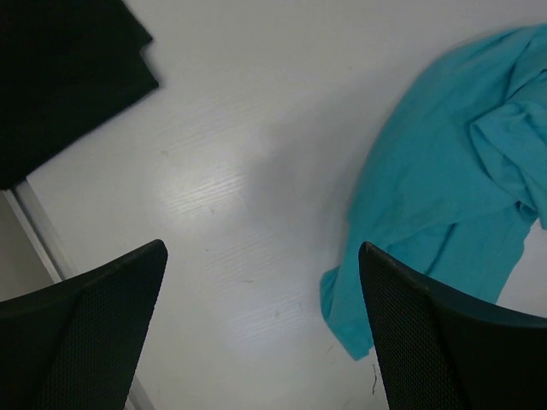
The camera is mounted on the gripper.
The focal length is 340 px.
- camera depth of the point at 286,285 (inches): 15
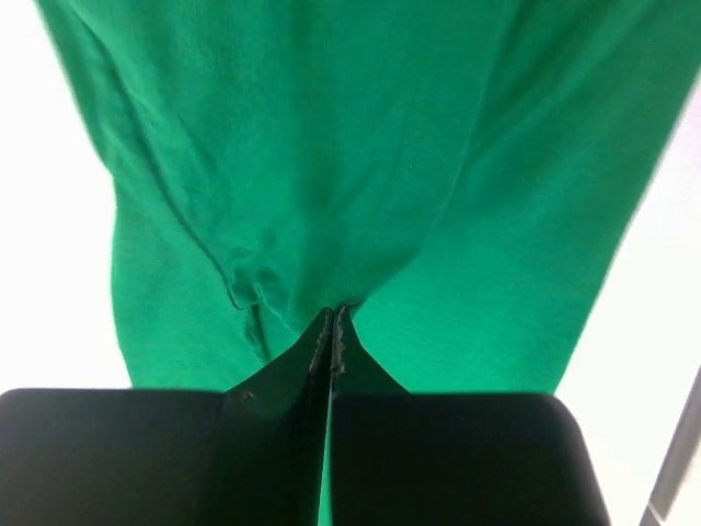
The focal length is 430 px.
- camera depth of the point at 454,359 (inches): 8
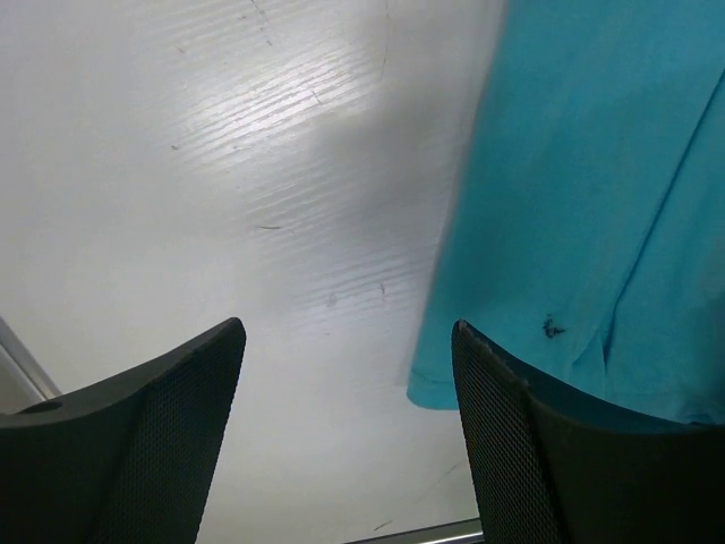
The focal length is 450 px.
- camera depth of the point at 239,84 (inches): 8
